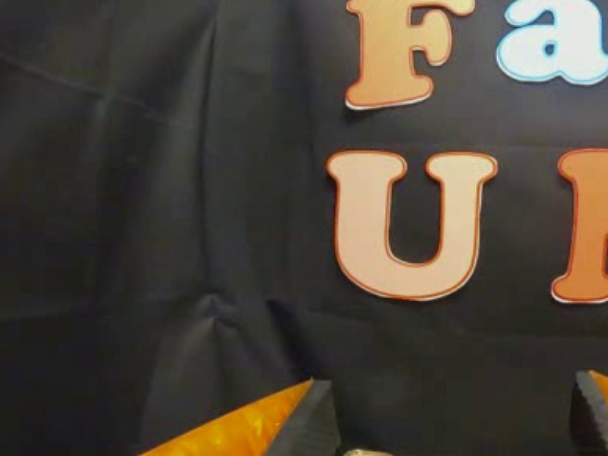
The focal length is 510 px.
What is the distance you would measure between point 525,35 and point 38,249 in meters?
0.920

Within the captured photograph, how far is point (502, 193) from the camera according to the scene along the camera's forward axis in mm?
812

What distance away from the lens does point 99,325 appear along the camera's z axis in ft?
2.514

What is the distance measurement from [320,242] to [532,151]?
441mm

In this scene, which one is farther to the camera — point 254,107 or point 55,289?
point 254,107

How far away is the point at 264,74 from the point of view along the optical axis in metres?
1.006

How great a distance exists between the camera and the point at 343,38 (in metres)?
0.946

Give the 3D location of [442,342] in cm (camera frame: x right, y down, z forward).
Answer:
(23.9, 24.0, 86.4)

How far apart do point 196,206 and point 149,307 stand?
264 mm

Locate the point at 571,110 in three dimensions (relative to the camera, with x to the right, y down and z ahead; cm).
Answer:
(45.8, -22.8, 75.5)

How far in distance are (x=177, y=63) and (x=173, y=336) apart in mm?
596

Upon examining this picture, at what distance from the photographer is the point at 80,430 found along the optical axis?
0.691 meters

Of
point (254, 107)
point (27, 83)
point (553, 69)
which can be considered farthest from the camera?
point (254, 107)

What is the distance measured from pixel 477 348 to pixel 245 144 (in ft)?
2.077

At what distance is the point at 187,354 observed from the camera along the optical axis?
0.960m

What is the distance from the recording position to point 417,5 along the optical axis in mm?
881

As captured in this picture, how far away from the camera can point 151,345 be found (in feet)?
2.885

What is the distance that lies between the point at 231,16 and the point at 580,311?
0.993m

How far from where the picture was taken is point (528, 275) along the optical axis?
2.593 ft

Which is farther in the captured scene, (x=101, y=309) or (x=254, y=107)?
(x=254, y=107)

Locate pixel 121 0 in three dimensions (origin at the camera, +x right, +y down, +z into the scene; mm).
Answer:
(-350, -424, 763)

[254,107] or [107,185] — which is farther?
[254,107]

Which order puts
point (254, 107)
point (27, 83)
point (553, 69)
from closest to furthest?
point (27, 83), point (553, 69), point (254, 107)
